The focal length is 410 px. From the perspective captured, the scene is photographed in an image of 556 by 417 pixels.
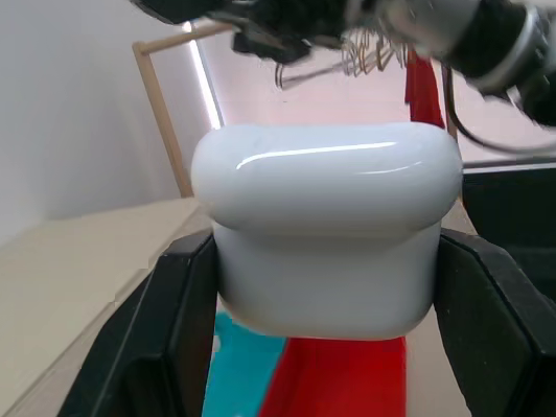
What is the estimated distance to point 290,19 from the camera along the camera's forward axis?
19.2 centimetres

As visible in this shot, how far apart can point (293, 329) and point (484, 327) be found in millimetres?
41

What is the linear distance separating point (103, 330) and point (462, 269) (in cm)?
6.7

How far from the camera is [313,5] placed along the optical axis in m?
0.192

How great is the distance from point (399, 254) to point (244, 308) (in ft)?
0.120

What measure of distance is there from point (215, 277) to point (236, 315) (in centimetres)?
1.0

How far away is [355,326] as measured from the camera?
0.091m

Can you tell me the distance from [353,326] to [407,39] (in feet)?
0.776

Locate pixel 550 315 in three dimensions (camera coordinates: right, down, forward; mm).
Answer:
(43, 17, 62)

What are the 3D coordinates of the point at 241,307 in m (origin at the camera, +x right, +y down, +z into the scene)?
(-0.008, 0.023, 0.093)

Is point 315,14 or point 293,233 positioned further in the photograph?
point 315,14

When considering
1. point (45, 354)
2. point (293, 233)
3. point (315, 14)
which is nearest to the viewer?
point (293, 233)

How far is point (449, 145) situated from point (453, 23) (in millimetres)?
226

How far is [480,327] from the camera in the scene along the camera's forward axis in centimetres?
7.0

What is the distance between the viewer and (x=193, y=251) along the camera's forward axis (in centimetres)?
8.5

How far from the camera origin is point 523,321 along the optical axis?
61mm

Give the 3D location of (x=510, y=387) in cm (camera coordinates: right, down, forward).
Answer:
(3.6, 2.8, 6.1)

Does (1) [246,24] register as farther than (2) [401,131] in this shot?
Yes

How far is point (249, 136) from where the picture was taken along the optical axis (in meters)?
0.079

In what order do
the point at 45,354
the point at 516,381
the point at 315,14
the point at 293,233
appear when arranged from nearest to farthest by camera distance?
the point at 516,381 → the point at 293,233 → the point at 315,14 → the point at 45,354

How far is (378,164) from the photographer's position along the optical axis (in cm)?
7.3

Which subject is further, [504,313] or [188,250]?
[188,250]

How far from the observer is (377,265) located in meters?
0.086
